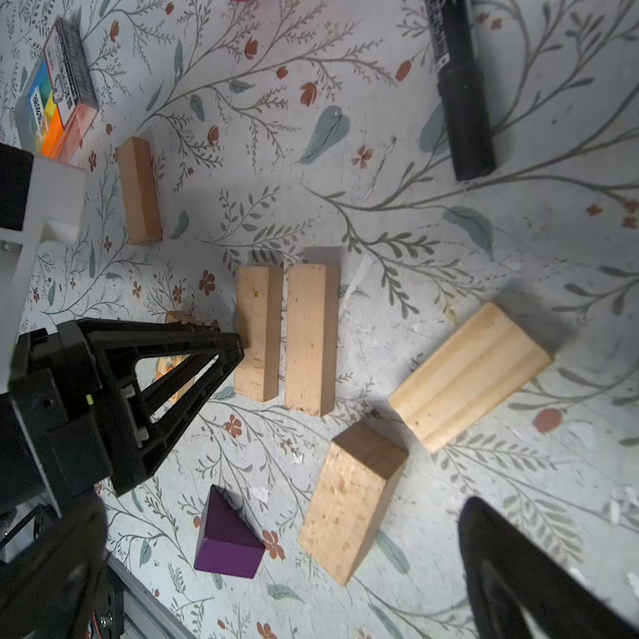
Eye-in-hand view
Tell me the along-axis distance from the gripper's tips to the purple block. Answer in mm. 81 mm
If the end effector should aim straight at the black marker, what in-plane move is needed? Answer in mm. 70 mm to the right, 101 mm up
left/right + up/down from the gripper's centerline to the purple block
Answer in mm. 33 mm to the left, 145 mm down
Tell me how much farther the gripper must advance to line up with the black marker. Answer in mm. 99 mm
